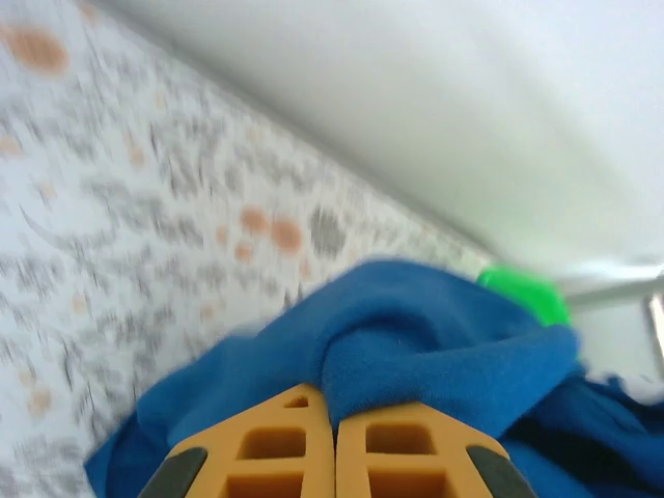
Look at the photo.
range to the surface at (585, 32):
37.1 centimeters
viewer distance to the surface at (315, 248):
45.9 centimeters
lens-to-surface at (221, 134) distance:
42.0 centimeters
depth at the surface at (635, 201):
57.6 centimeters
the surface at (533, 143) camera depth:
50.0 centimeters
greater camera distance (the surface at (521, 81), the surface at (85, 138)):
The surface at (521, 81)
line length the surface at (315, 248) to the surface at (635, 201):
47.1 centimeters
